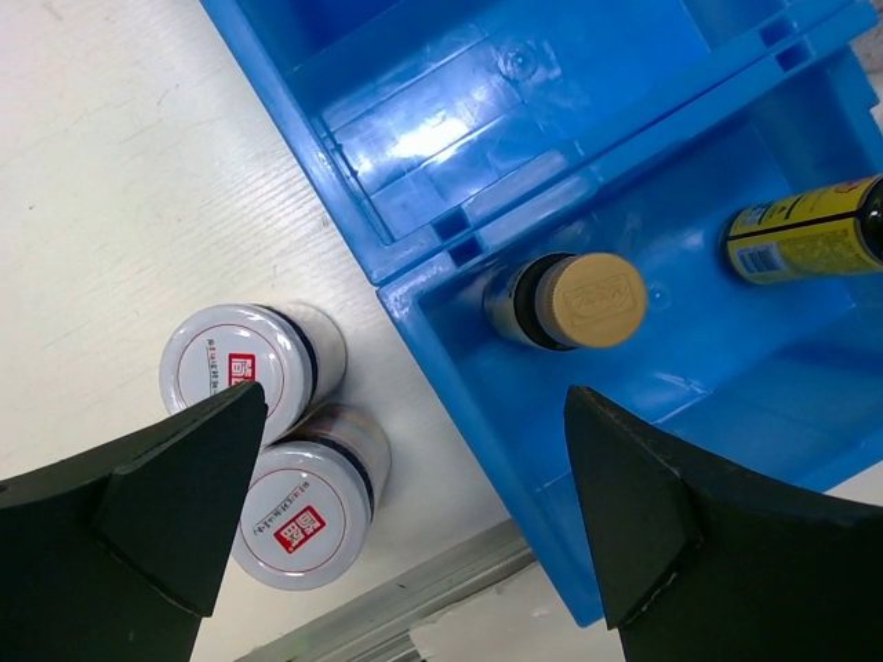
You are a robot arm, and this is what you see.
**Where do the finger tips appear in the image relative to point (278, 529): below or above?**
above

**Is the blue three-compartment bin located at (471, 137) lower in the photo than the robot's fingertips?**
no

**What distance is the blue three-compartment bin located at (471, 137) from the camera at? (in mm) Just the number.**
302

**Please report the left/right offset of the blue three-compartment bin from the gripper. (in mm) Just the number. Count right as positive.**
26

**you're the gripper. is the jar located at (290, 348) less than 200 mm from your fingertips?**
yes

